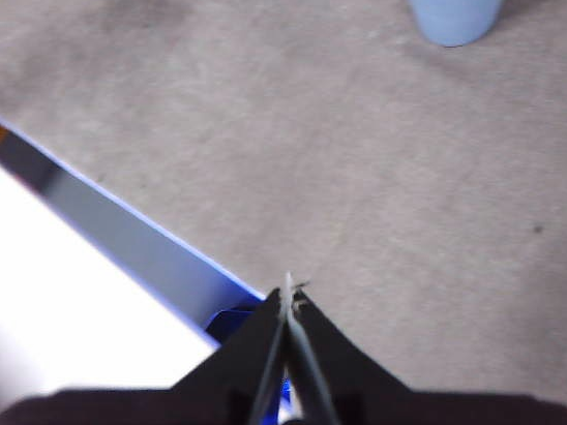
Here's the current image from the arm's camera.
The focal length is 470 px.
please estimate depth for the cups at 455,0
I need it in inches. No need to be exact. Roughly 12 in.
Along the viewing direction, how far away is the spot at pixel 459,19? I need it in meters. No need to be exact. Roughly 0.31 m from the viewpoint.
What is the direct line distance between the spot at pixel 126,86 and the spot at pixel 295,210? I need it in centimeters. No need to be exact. Close to 22 cm.
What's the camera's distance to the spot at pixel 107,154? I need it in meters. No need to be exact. It's roughly 0.43 m from the lens.
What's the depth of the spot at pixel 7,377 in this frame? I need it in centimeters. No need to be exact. Somewhere near 39 cm.
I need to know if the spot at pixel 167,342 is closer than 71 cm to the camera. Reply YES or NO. YES
